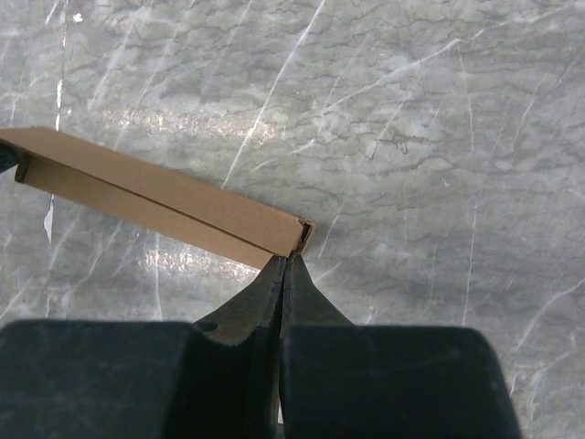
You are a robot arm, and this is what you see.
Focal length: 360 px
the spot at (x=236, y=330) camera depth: 7.3 cm
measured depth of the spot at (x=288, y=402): 3.1 cm
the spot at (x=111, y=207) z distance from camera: 16.7 cm
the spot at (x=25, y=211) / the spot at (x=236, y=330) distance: 25.5 cm
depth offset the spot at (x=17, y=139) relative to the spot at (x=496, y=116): -6.9 cm
